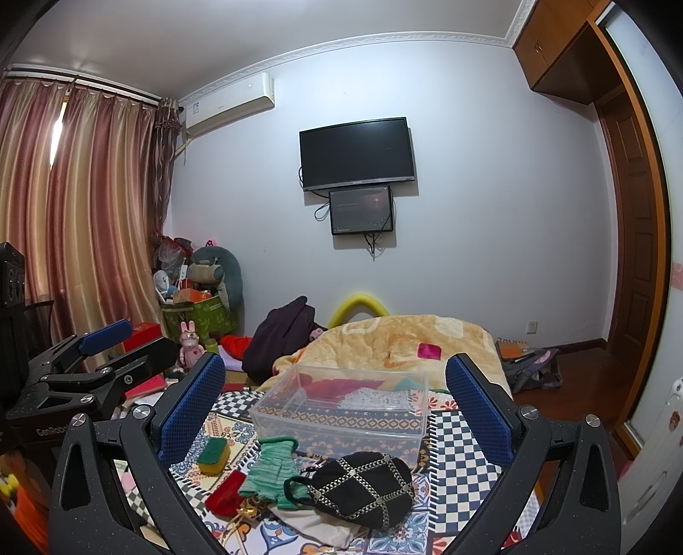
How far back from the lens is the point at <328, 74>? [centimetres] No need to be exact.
The point at <328, 74> sits about 153 centimetres away.
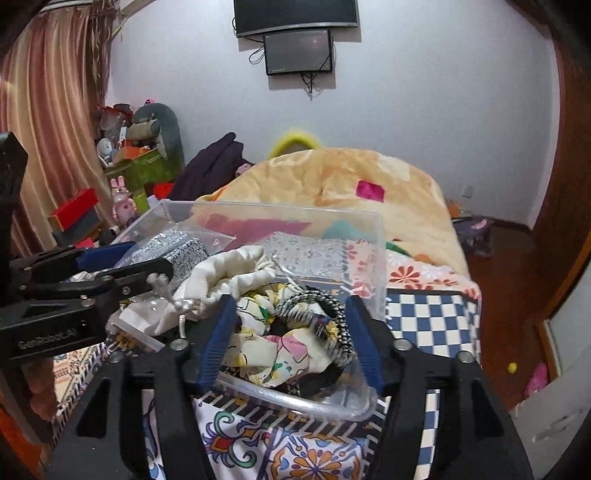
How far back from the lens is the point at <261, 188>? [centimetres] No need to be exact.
The point at <261, 188> sits about 71 centimetres away.
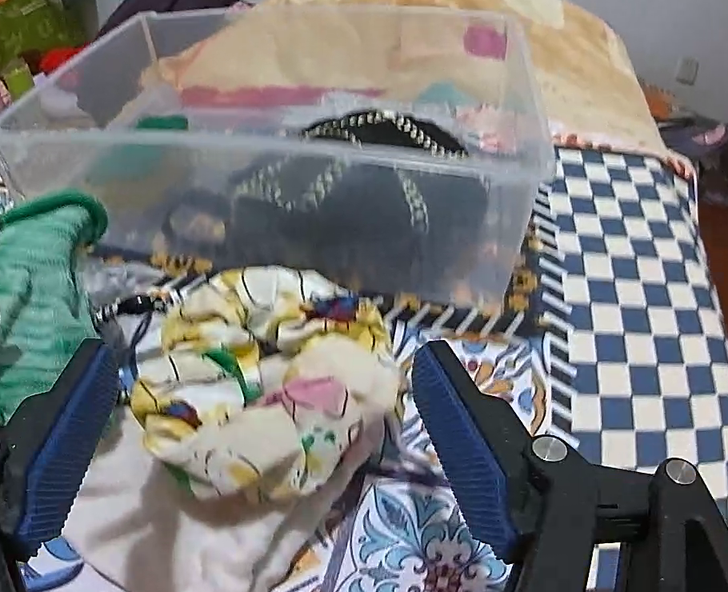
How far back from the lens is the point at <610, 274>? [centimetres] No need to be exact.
The point at <610, 274> sits about 22 centimetres away.
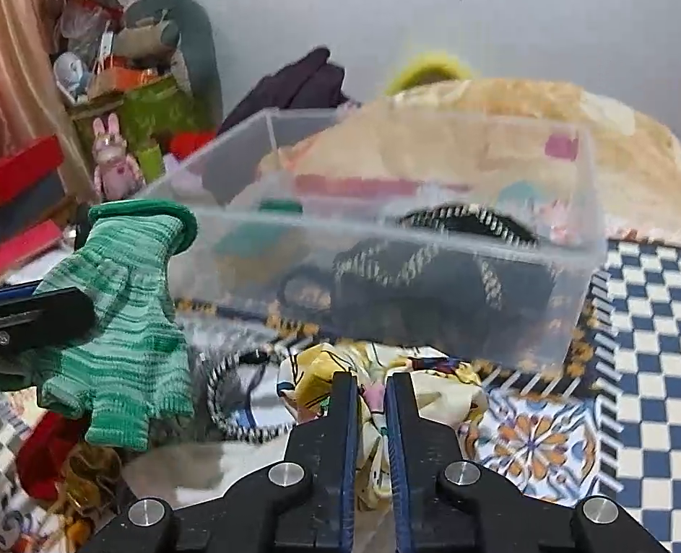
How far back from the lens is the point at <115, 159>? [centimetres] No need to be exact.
The point at <115, 159> sits about 104 centimetres away.
